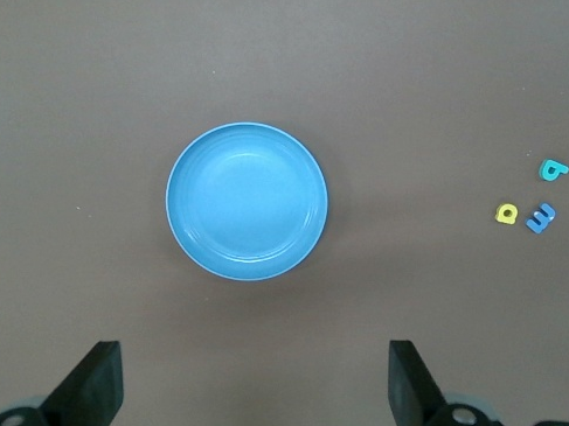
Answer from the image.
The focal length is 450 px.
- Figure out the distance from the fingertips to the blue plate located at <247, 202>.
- 41.2 cm
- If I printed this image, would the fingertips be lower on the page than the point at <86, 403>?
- no
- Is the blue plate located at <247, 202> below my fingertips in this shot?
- no
